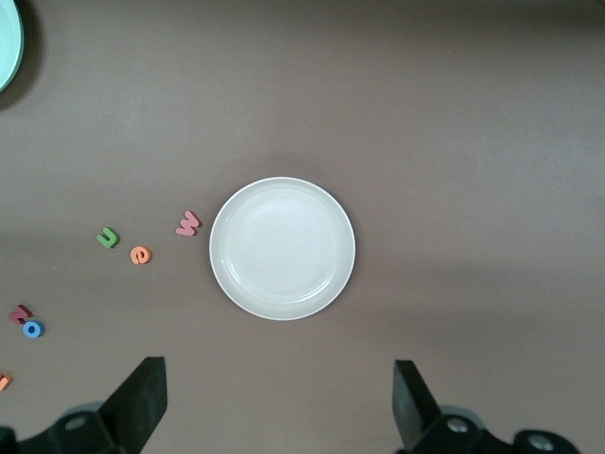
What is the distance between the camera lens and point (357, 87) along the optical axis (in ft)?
1.730

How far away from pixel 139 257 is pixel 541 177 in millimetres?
585

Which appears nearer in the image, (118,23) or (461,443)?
(461,443)

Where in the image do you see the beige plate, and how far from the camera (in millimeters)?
[282, 247], 548 millimeters

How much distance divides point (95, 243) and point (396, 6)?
21.13 inches

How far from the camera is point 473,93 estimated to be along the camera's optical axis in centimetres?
52.3

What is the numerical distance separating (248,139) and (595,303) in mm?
555

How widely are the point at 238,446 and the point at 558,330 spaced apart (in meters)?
0.515

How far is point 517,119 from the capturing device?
526 mm

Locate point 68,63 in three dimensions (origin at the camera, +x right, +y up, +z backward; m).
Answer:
(-0.323, 0.226, -0.535)

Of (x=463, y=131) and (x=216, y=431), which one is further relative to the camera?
(x=216, y=431)

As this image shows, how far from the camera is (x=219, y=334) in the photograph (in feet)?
1.896

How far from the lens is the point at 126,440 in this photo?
0.385ft

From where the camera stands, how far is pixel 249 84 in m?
0.531

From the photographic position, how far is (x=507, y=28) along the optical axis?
0.512 meters

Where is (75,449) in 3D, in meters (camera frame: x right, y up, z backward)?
(-0.056, -0.055, -0.096)

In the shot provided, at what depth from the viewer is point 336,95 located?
0.530m

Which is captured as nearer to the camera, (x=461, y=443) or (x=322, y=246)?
(x=461, y=443)
